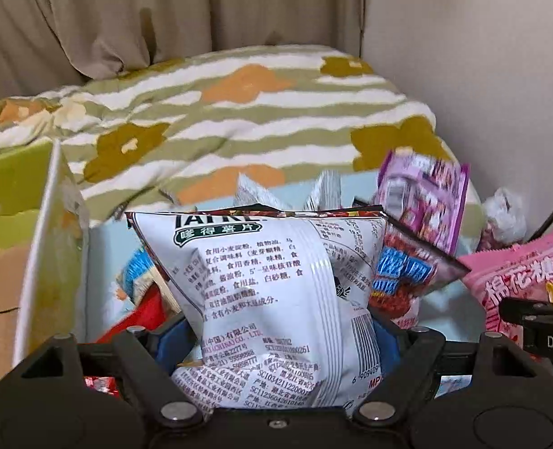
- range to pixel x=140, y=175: 69 centimeters
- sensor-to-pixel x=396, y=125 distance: 77 centimeters
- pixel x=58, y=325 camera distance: 22 centimeters
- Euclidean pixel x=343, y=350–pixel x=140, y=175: 69 centimeters
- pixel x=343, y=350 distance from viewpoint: 10 centimeters
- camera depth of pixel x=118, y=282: 32 centimeters
